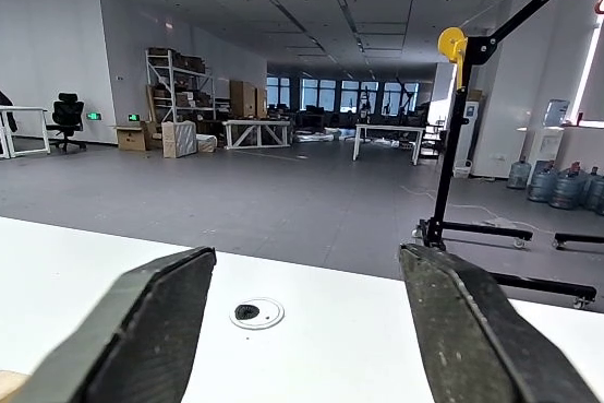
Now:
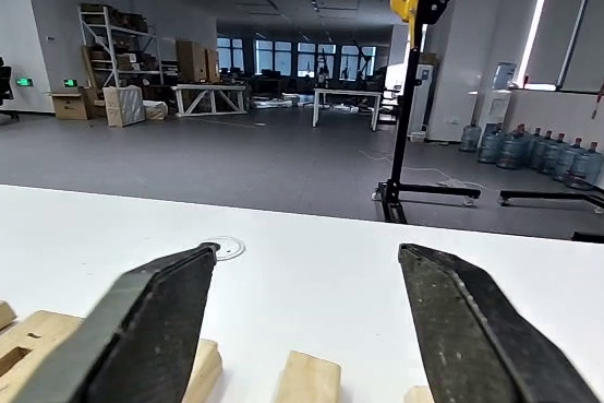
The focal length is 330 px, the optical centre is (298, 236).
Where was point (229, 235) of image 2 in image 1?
[269, 296]
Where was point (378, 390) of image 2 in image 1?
out of view
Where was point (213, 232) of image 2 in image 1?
[252, 288]
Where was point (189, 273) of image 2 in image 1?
on the gripper
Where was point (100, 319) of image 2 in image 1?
on the gripper
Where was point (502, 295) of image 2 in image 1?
on the gripper
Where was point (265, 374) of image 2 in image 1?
out of view
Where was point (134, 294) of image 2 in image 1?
on the gripper
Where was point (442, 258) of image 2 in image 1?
on the gripper
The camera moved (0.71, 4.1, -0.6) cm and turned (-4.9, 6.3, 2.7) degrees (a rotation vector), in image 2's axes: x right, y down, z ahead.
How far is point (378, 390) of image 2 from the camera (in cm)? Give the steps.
Same point in image 1: out of view, so can't triangulate
Depth: about 22.1 cm
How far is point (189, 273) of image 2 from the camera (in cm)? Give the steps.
Same point in image 1: it moves with the camera, so can't triangulate
Depth: about 8.3 cm
